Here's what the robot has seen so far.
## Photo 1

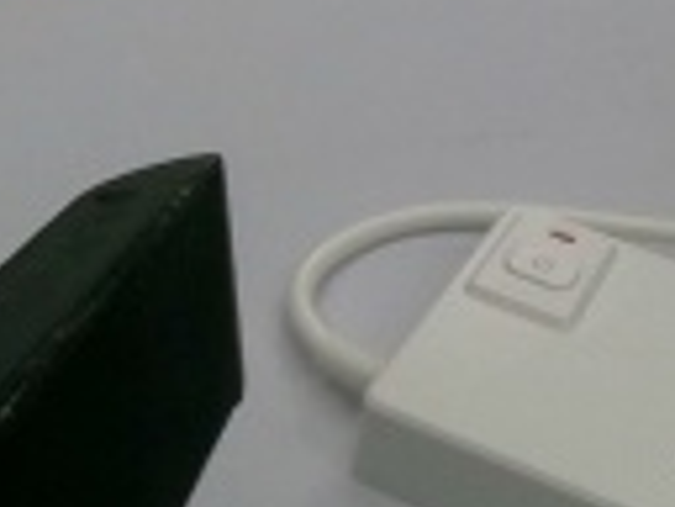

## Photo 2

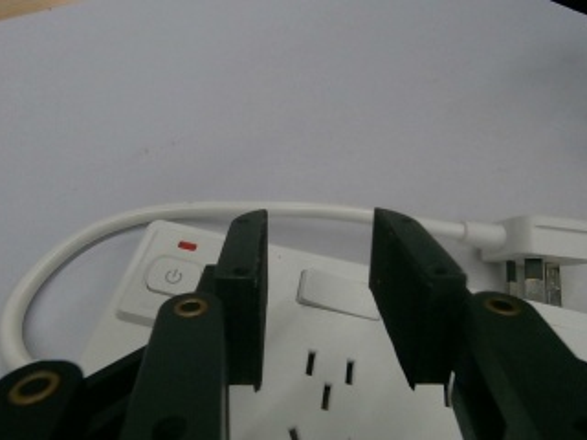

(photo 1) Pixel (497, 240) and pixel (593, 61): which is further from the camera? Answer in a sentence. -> Between pixel (497, 240) and pixel (593, 61), the object deeper in the scene is pixel (593, 61).
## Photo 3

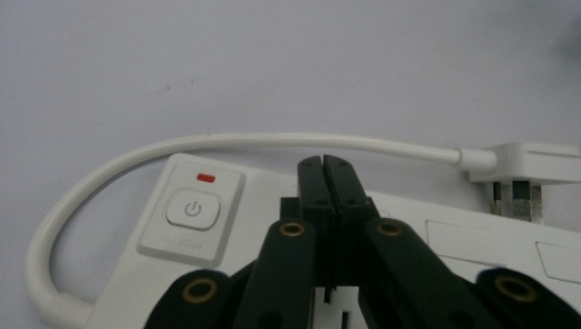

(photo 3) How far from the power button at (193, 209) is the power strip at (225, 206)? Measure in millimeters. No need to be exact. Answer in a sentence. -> A string stretched from the power strip at (225, 206) to the power button at (193, 209) would measure 11 mm.
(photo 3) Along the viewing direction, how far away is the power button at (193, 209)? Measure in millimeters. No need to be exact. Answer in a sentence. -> The distance between the lens and the power button at (193, 209) is 107 mm.
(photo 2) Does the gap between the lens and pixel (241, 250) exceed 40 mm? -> yes
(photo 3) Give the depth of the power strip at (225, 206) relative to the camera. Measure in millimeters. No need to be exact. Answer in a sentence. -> Seen from the camera, the power strip at (225, 206) lies at a depth of 110 mm.
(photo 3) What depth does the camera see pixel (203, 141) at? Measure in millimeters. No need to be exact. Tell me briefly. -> Looking through the camera, pixel (203, 141) is about 147 mm away.
